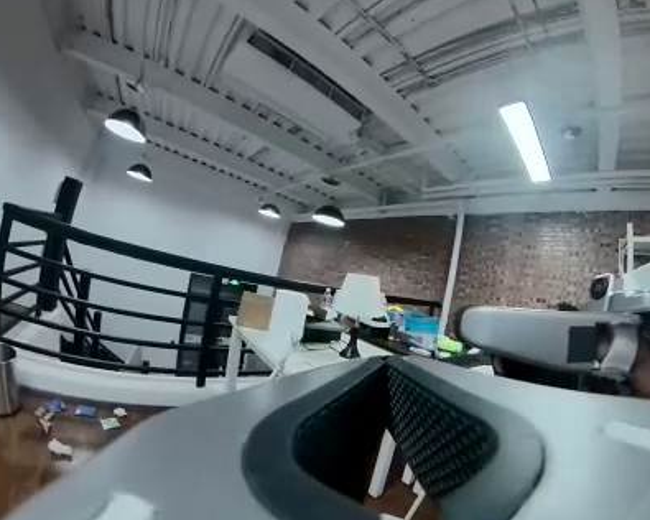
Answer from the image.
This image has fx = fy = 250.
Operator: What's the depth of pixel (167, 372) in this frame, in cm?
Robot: about 155.0 cm
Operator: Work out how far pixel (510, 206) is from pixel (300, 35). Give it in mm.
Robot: about 3236 mm
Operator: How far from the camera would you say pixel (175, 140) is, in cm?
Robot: about 425.0 cm
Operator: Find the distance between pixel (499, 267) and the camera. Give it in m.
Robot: about 2.782 m
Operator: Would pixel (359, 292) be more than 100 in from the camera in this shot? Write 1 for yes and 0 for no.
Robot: 0
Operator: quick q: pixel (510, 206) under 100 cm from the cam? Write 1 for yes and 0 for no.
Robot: 0
